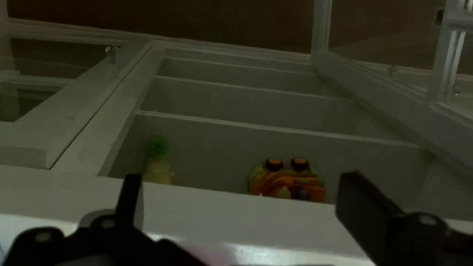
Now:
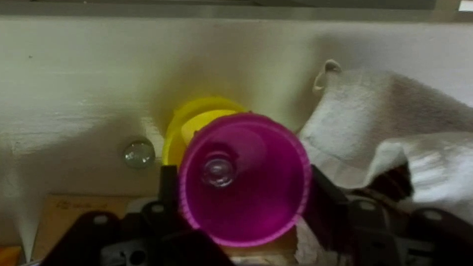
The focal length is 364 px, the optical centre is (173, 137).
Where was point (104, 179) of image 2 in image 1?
out of view
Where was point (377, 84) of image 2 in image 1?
out of view
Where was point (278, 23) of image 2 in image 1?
out of view
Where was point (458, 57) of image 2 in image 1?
out of view
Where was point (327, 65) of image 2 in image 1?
out of view
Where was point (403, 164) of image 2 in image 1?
out of view
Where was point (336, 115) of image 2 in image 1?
out of view
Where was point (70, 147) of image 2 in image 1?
out of view
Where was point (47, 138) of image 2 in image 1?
out of view
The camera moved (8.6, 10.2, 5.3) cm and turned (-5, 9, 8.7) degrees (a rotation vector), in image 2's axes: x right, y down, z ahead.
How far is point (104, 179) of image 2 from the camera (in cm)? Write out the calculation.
In image 1: out of view, so can't triangulate
Depth by eye ≈ 23.2 cm
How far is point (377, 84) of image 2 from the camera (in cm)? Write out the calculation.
In image 1: out of view, so can't triangulate
Depth by eye ≈ 19.9 cm
